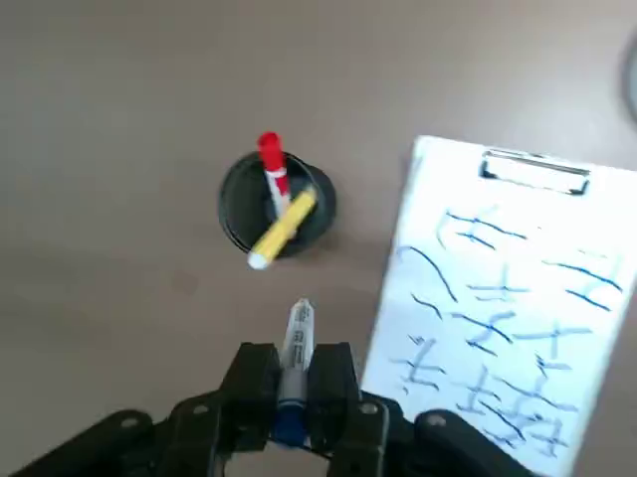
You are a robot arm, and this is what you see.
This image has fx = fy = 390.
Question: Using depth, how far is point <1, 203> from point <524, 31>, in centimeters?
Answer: Estimated: 61.9 cm.

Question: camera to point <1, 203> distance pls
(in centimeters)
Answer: Its depth is about 48.0 cm.

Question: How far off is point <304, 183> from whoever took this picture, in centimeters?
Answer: 36.7 cm.

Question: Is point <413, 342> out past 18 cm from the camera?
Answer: yes

